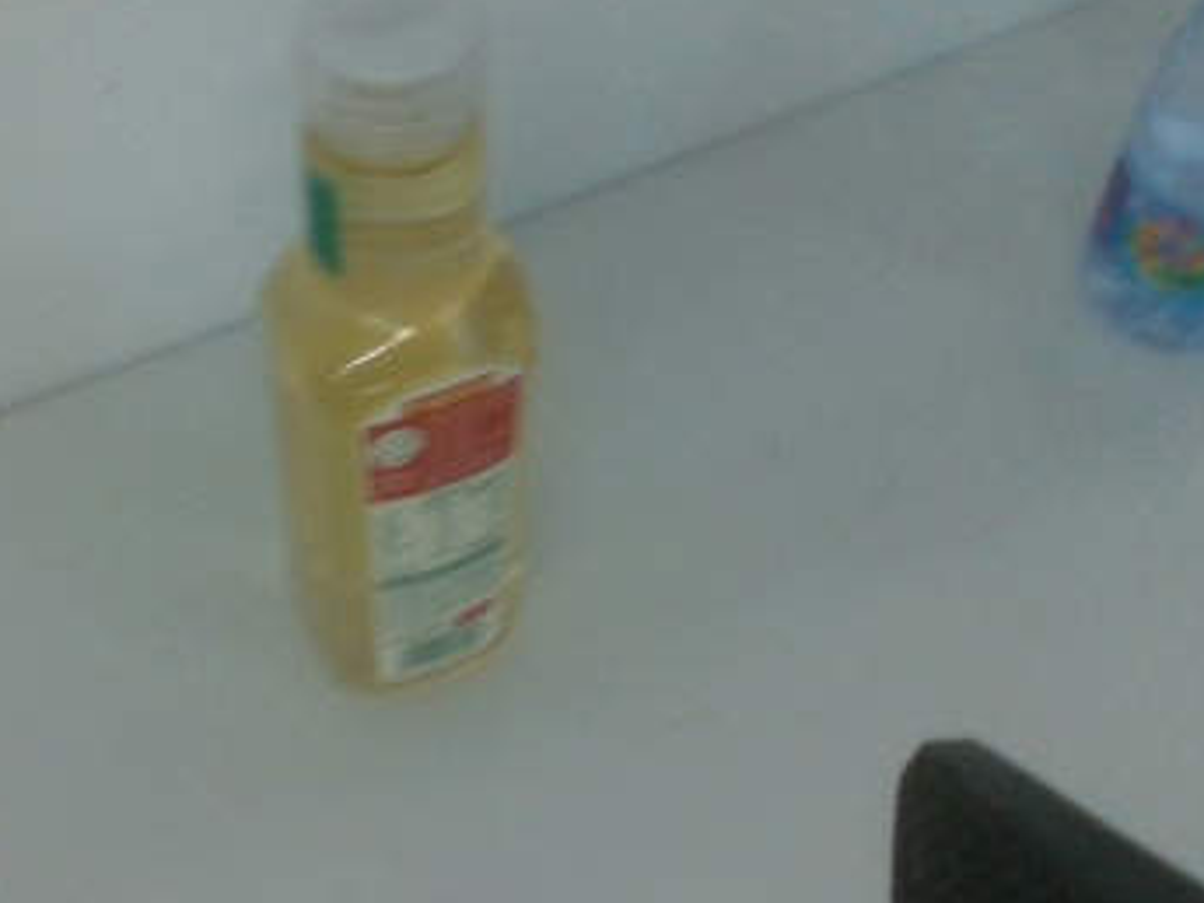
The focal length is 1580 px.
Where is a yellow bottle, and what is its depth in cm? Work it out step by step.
Location: (400, 386)
Opposite edges: (271, 340), (529, 312)
Size in the image = √((529 - 271)² + (340 - 312)²) = 260 px
True size ≈ 6.1 cm
Depth = focal length · true size / size in the image = 1580 · 6.1 / 260 = 37.1 cm
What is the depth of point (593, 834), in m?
0.428
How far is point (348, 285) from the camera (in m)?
0.359
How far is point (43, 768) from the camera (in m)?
0.454
